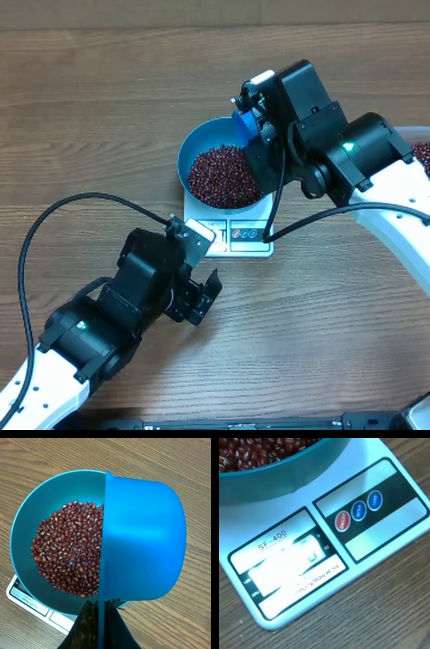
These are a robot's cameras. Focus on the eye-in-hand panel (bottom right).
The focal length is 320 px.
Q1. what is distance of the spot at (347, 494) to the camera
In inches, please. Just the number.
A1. 9.5

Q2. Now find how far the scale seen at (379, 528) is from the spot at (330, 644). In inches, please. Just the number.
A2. 3.5

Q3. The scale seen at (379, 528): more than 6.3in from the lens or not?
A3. Yep.

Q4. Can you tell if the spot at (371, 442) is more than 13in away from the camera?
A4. Nope.

